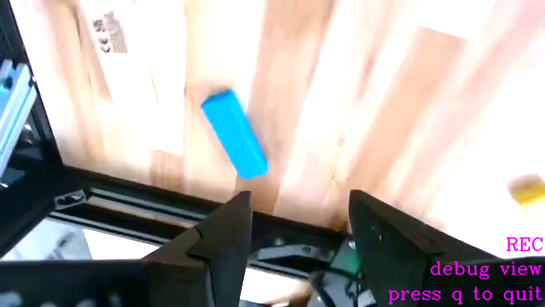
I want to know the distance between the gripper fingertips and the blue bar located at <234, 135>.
About 13.0 centimetres from the blue bar located at <234, 135>.
